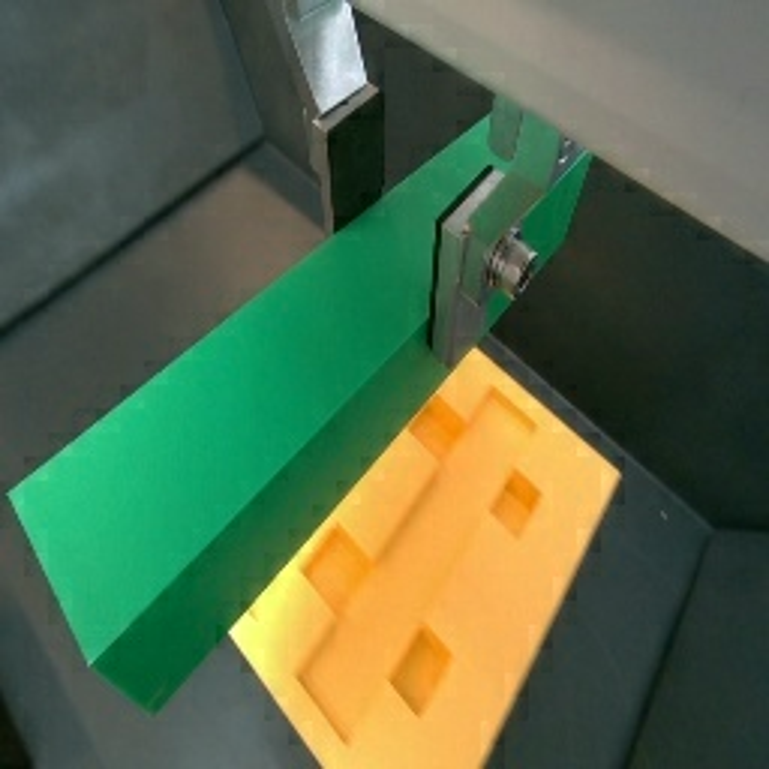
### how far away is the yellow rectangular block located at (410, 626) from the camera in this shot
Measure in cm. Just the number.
28.2

